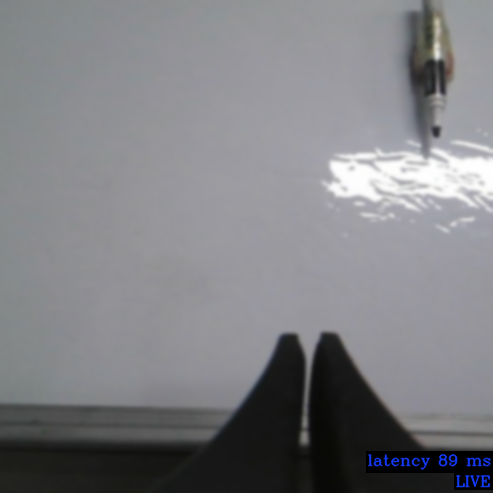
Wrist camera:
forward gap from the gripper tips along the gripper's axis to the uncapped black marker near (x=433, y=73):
26.2 cm
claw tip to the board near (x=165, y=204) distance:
23.3 cm
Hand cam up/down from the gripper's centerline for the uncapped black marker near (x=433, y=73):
Up
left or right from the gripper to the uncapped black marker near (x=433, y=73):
Right
